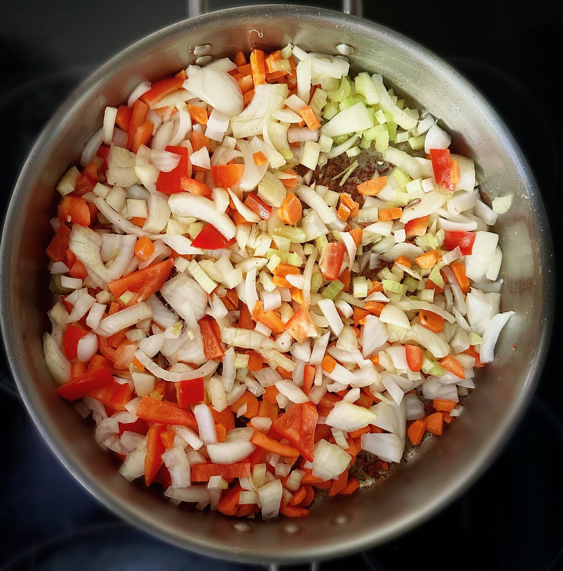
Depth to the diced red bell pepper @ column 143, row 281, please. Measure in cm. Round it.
41 centimetres
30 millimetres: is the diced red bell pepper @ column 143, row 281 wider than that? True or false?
false
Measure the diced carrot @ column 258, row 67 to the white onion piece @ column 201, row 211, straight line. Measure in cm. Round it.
9 centimetres
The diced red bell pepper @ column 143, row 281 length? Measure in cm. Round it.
4 centimetres
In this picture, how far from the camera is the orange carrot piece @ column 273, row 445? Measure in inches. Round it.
16 inches
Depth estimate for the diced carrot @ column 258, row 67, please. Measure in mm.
419 millimetres
